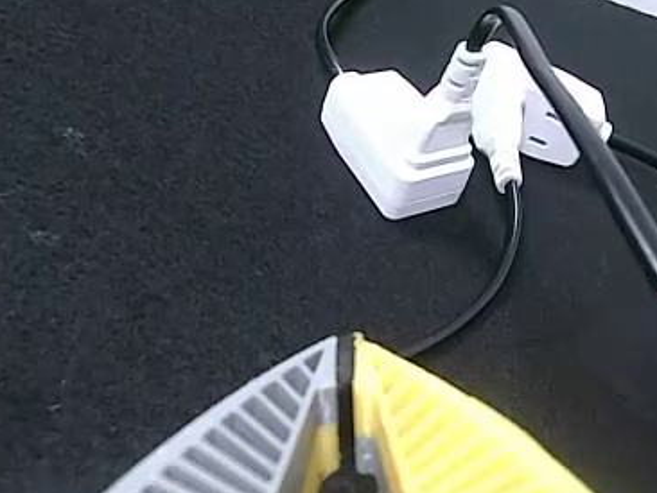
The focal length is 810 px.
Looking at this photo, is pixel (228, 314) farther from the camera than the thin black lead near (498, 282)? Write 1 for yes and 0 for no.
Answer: 0
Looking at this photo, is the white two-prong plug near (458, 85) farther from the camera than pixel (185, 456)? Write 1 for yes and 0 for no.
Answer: 1
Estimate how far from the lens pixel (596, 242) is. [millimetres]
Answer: 269mm
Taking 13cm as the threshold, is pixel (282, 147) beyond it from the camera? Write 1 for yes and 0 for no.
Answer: 1
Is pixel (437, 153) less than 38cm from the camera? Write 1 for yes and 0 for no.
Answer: 1
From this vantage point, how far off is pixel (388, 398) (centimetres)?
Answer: 12.6cm
